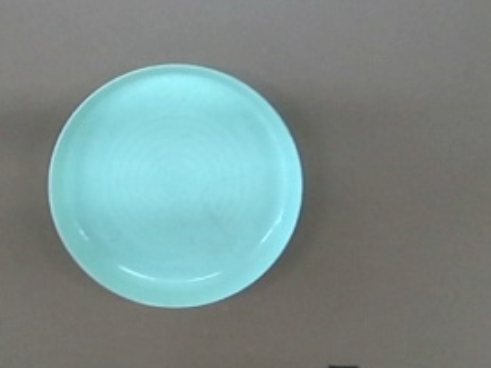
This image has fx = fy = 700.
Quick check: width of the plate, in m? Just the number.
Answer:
0.183
